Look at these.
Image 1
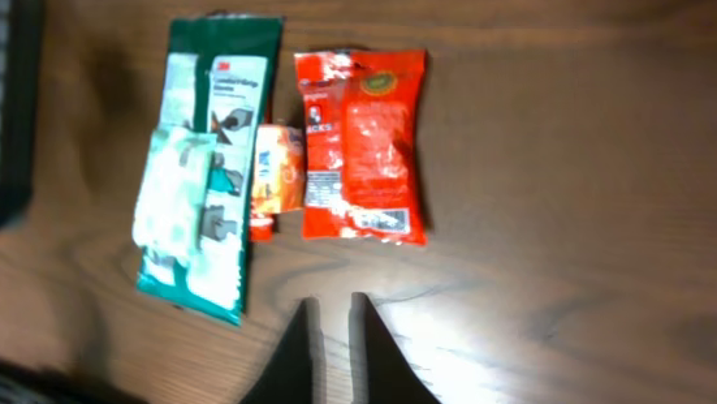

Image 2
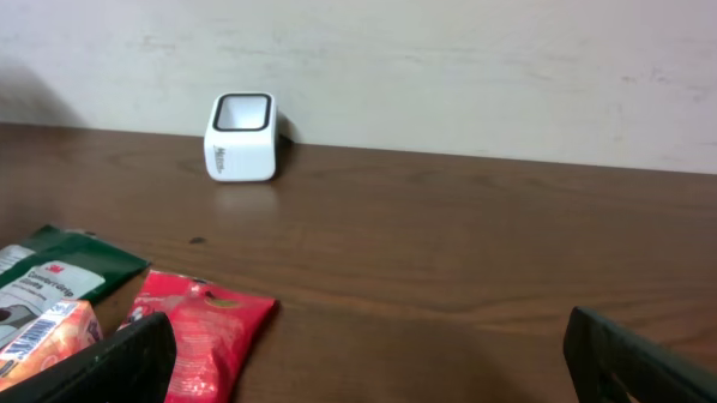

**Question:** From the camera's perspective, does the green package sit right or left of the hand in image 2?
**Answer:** left

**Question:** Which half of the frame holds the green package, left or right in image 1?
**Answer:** left

